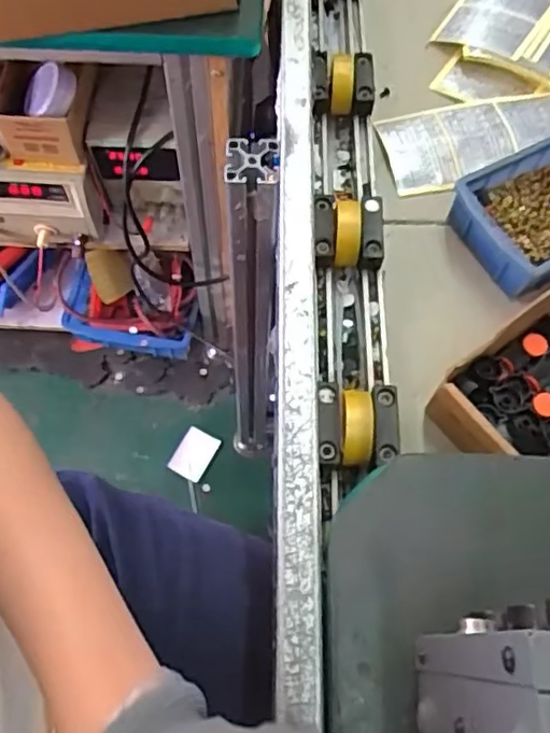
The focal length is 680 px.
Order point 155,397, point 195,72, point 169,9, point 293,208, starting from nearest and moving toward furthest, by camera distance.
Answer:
point 293,208 < point 169,9 < point 195,72 < point 155,397

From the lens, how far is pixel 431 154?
561 mm

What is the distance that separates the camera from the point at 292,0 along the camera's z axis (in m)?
0.509

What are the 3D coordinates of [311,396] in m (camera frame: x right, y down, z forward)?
(0.021, 0.017, 0.401)

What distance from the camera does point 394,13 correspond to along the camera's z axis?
1.987ft

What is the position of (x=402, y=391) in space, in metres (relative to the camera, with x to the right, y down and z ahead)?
(0.091, 0.017, 0.497)

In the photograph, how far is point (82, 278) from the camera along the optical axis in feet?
3.582

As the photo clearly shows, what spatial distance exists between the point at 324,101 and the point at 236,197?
0.117 meters

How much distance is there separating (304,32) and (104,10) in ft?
0.507

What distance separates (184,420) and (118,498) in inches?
26.43

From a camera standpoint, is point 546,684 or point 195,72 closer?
point 546,684

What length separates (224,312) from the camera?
1.044m

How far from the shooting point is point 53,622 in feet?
0.963

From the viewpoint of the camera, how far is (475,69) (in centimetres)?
60.0

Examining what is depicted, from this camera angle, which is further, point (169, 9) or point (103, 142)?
point (103, 142)

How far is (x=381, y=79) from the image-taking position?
58.1 centimetres

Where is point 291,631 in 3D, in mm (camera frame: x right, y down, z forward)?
(7, 131, 355)

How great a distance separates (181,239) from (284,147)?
1.390ft

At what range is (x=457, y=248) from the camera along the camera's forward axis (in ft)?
1.757

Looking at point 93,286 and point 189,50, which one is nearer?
point 189,50

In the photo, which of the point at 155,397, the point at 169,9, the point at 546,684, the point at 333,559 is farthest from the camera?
the point at 155,397

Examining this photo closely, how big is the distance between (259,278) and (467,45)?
283 millimetres

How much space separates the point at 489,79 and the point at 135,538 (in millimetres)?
493
